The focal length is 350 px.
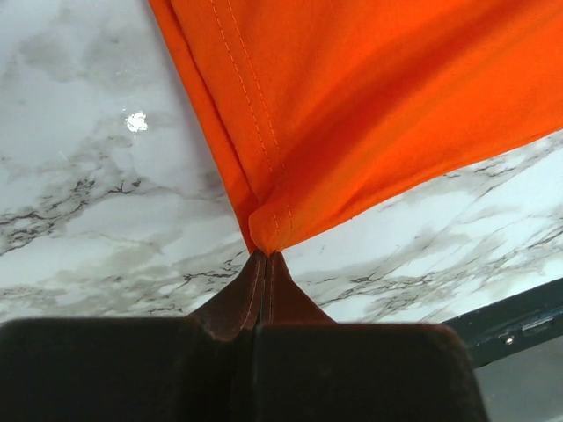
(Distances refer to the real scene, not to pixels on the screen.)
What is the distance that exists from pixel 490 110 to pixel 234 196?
137mm

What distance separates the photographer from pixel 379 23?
0.14 metres

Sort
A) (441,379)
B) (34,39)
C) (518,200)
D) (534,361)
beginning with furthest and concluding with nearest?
(534,361)
(518,200)
(34,39)
(441,379)

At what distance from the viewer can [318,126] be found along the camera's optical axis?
155 mm

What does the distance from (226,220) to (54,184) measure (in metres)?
0.08

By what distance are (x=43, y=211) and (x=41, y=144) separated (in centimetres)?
3.3

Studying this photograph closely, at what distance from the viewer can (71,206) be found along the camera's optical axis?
152 mm

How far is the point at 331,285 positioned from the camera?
0.23 metres

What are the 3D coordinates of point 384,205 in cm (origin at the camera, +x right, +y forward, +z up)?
(5.9, 20.0, 0.6)

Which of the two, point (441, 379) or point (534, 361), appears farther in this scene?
point (534, 361)

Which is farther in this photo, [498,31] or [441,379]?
[498,31]

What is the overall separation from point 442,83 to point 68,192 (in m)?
0.17

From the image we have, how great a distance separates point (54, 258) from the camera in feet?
0.54

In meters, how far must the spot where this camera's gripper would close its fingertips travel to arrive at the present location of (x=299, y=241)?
0.03

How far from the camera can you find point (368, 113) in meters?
0.15

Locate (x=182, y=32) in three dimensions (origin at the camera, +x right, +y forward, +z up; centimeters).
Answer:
(-3.6, 12.2, 6.5)

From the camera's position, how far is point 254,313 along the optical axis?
0.267 feet

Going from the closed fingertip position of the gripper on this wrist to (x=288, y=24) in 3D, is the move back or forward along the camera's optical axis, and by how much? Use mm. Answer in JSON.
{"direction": "back", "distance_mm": 19}

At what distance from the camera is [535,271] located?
0.29 m

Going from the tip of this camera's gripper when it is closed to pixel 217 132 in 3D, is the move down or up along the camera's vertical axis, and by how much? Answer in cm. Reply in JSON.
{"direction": "up", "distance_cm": 5.4}

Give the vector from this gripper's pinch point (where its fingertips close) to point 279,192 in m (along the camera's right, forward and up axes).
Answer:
(0.004, 0.016, 0.030)

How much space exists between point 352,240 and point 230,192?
8.8cm

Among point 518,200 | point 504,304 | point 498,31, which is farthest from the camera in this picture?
point 504,304

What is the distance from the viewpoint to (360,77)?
14.9cm

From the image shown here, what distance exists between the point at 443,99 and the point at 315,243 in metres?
0.10

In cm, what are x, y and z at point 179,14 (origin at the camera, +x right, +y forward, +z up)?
(-3.6, 11.8, 6.9)

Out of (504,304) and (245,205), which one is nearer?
(245,205)
